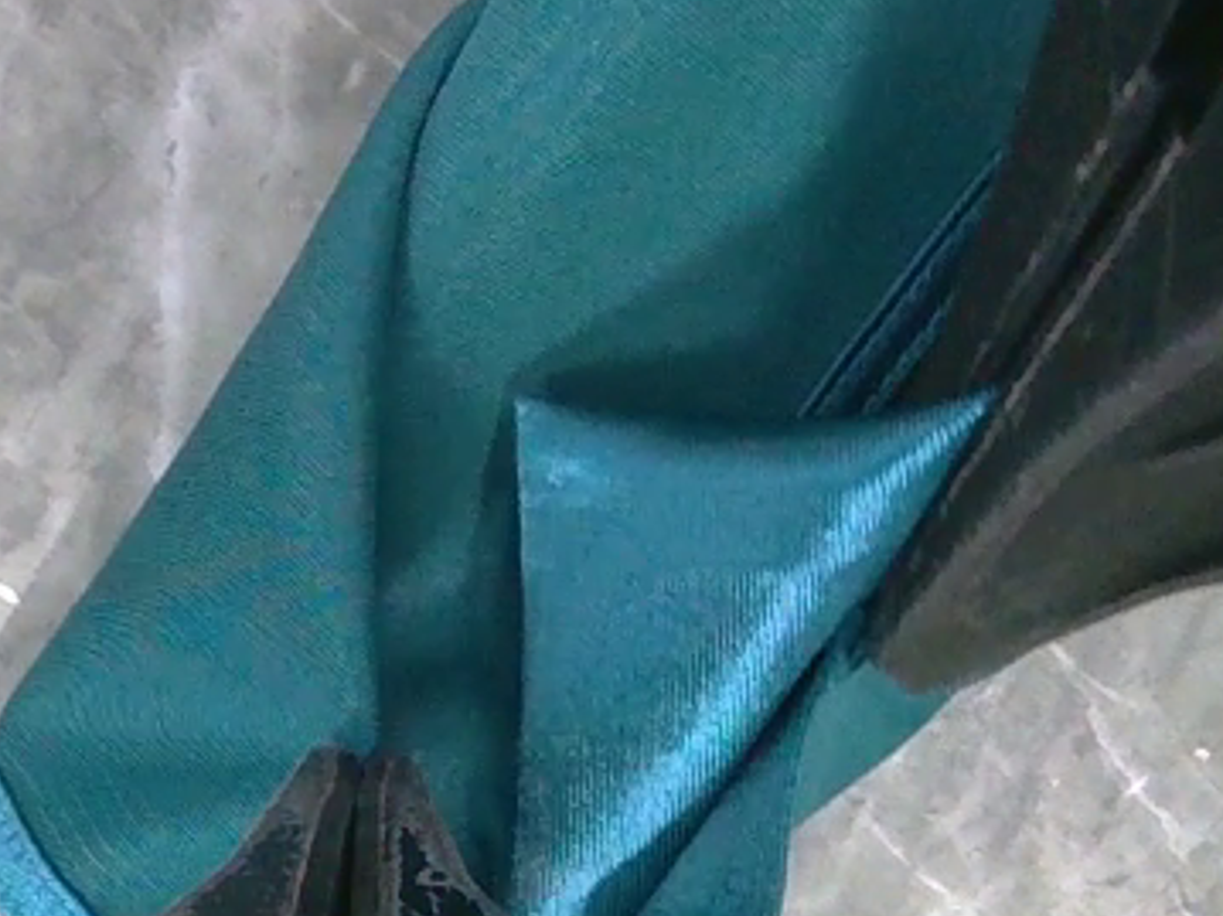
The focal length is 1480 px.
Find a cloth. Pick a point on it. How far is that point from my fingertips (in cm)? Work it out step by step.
Where the fingertips would meet: pixel (365, 781), depth ≈ 14.9 cm
Cloth: pixel (553, 478), depth ≈ 15.7 cm
Forward = object depth - fingertip depth = 15.7 - 14.9 = 0.8 cm
Right of the fingertips ≈ 2.0 cm
Down from the fingertips ≈ -3.1 cm
Straight-line distance = √(forward² + right² + down²) = √(0.8² + 2.0² + (-3.1)²) = 3.8 cm
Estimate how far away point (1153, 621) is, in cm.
18.3
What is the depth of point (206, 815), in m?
0.17
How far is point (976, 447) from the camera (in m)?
0.13
